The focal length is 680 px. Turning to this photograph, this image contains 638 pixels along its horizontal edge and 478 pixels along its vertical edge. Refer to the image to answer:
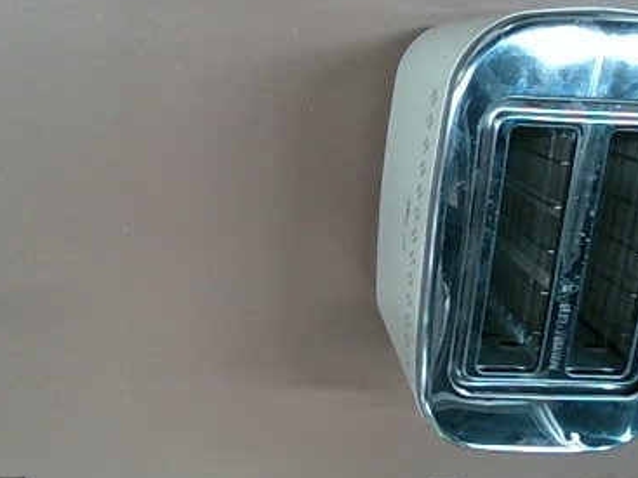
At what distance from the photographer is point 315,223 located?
53.7 centimetres

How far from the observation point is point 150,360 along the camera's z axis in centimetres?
55.9

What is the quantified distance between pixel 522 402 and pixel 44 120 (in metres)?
0.388

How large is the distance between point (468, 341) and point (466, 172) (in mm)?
96

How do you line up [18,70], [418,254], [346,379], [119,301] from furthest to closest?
[346,379]
[119,301]
[18,70]
[418,254]

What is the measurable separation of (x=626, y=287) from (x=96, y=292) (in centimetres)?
38.6

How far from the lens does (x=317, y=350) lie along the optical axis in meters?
0.568

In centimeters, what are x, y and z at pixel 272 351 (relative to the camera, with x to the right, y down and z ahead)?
(-4.0, 9.5, 56.5)

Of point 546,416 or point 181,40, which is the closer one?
point 546,416

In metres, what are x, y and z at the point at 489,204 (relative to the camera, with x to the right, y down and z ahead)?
(0.088, -0.018, 0.355)

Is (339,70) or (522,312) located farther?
(339,70)

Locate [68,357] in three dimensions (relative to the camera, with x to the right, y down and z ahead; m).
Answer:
(-0.211, 0.100, 0.553)

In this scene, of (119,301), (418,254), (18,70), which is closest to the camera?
(418,254)

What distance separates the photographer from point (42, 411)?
1.853 ft

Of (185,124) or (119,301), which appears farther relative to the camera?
(119,301)

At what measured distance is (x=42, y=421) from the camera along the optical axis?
1.861ft

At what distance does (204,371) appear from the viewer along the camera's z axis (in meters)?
0.566

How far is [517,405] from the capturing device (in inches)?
15.40

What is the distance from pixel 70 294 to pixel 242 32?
0.250 meters

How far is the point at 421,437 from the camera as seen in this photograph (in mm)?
599

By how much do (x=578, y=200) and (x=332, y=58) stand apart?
22.2cm

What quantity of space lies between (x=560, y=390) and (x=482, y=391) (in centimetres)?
4.5

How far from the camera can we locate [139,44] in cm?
49.0
